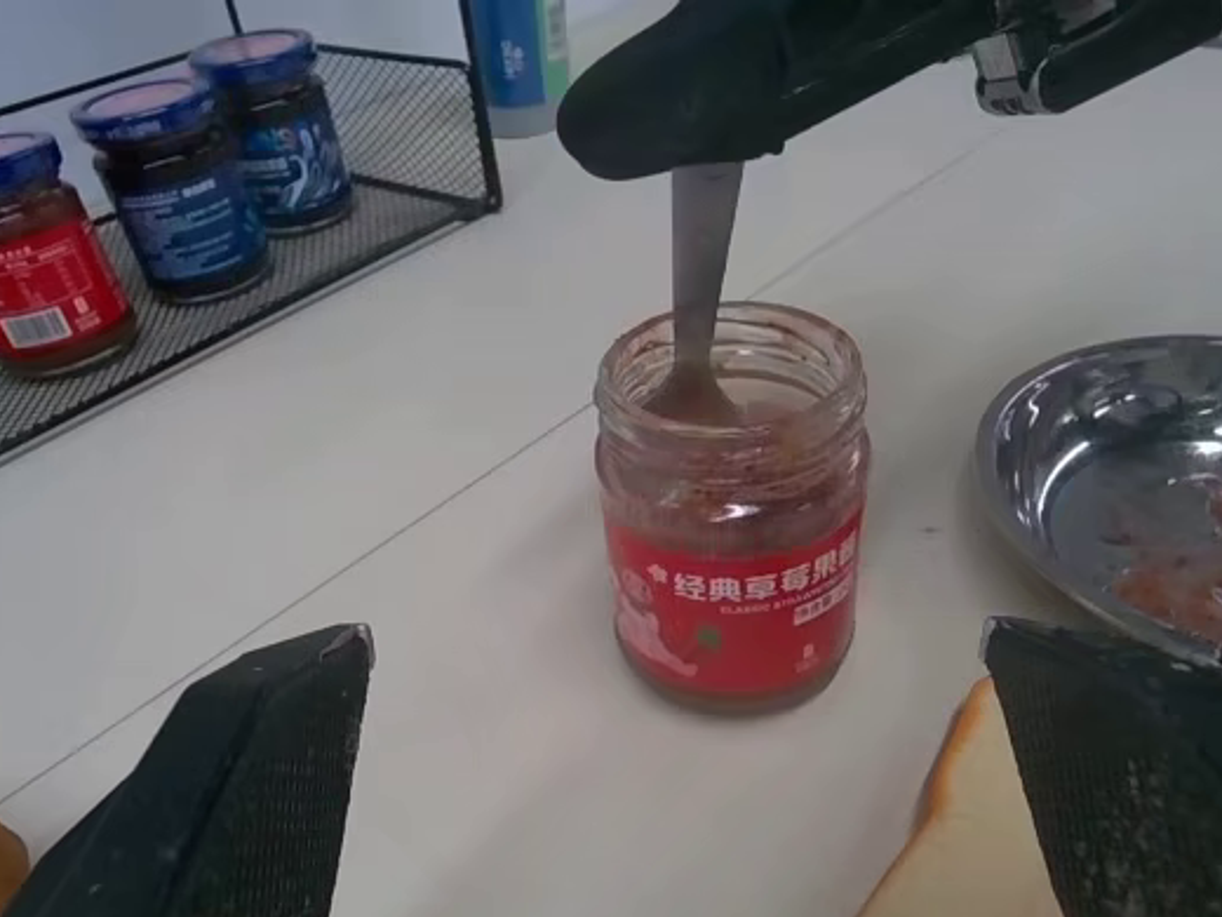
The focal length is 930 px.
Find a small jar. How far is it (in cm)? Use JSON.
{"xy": [732, 523], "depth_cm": 17.5}
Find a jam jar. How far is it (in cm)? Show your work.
Position in the image: (168, 158)
Edge pixels: (119, 216), (236, 162)
Apparent size = sqrt((236 - 119)^2 + (216 - 162)^2) = 129 px
Actual size ≈ 5.5 cm
Distance = focal length * actual size / apparent size = 930 * 5.5 / 129 = 39.7 cm
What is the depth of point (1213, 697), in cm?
7.3
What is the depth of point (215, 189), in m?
0.39
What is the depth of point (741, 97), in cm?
14.8
